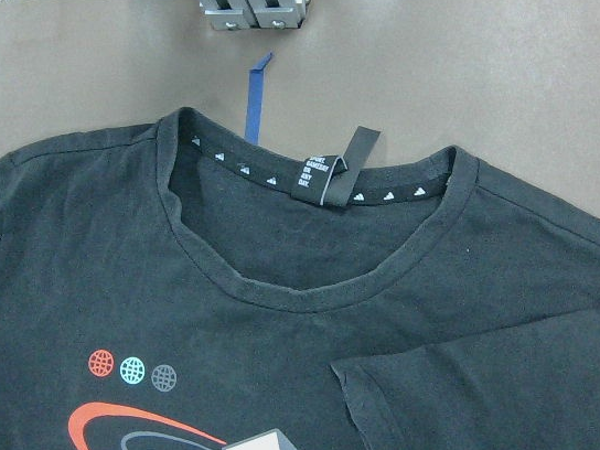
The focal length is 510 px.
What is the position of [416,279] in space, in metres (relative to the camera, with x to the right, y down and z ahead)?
(0.072, 0.034, 0.317)

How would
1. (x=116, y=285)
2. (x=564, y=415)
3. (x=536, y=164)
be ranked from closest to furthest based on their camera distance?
(x=564, y=415)
(x=536, y=164)
(x=116, y=285)

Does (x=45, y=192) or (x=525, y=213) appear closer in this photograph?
(x=525, y=213)

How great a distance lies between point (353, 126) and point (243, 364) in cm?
17.2

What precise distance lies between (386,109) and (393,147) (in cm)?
2.6

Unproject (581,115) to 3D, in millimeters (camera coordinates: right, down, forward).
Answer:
(174, -68, 319)

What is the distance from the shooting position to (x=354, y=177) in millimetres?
324

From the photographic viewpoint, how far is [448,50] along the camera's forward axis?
0.336 metres

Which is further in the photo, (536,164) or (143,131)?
(143,131)

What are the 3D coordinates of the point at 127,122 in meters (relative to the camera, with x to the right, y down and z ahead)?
(-0.124, -0.073, 0.365)

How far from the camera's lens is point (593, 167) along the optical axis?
314 millimetres

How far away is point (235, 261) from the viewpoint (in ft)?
1.109

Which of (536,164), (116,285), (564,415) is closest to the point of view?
(564,415)

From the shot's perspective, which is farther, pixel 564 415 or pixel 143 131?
pixel 143 131

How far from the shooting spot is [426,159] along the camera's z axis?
1.062 ft

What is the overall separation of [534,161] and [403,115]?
86mm

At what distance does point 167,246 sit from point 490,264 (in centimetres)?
20.8

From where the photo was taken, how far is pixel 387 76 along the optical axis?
34.0cm

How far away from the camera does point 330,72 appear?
1.135 feet

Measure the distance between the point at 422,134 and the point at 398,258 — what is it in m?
0.083

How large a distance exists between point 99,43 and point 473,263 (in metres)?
0.306

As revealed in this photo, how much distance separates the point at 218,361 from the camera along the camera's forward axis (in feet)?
1.089

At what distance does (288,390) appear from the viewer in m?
0.323
